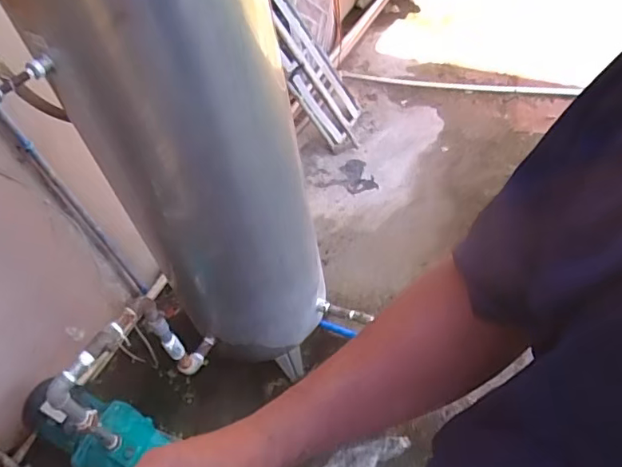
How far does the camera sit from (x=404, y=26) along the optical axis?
2.559m

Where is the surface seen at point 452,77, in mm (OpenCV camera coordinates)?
(623, -694, 2295)

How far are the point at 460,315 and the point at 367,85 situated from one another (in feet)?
6.661

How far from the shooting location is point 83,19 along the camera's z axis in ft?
2.173

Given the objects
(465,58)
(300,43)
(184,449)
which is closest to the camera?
(184,449)

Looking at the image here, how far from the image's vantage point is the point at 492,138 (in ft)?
6.698

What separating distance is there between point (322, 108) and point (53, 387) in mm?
1464

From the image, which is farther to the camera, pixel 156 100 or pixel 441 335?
pixel 156 100

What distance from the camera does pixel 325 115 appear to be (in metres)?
2.090

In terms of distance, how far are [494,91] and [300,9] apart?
0.894 metres

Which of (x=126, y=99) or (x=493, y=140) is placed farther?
(x=493, y=140)

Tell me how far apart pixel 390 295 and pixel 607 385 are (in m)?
1.397

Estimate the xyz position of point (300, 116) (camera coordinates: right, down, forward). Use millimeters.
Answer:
(-44, -490, 2172)

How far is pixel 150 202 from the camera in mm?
977

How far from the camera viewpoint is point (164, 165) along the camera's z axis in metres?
0.909

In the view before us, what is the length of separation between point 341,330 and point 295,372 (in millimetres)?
173

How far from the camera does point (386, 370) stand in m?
0.416

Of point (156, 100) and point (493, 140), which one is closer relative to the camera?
point (156, 100)

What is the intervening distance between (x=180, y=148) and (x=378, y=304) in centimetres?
93.2

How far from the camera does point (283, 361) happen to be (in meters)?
1.509

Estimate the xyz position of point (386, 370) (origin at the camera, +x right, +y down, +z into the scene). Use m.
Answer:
(0.058, 0.104, 0.416)

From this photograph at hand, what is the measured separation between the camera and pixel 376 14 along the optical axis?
2.662 m

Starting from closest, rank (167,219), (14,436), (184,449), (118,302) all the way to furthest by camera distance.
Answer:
(184,449)
(167,219)
(14,436)
(118,302)
